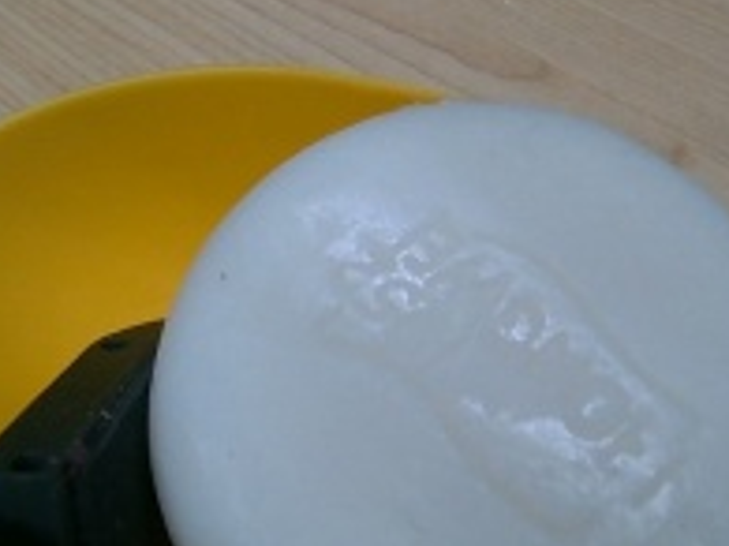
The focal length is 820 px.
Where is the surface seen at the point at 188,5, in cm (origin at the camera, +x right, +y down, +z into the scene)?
(-3.9, -5.9, 18.8)

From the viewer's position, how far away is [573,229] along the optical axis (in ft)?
0.237

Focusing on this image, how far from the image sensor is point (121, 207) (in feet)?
0.370

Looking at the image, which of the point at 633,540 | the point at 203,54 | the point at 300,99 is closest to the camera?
the point at 633,540

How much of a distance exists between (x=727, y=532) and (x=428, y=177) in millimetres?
39

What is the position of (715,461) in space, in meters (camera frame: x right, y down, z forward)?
(0.028, 0.015, 0.063)

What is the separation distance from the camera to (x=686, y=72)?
0.172 meters

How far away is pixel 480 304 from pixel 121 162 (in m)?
0.062

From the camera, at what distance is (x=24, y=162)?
4.22 inches

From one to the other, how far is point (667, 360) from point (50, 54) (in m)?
0.160

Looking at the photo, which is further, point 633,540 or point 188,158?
point 188,158

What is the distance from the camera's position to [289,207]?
0.075 m

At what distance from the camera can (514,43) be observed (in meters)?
0.178

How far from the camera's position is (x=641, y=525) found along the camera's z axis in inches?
2.41

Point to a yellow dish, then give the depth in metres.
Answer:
[9, 271], 0.107 metres

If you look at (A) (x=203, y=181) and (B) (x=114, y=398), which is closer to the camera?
(B) (x=114, y=398)

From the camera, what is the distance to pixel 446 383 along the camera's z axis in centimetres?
6.6

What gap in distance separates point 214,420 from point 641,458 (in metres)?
0.035
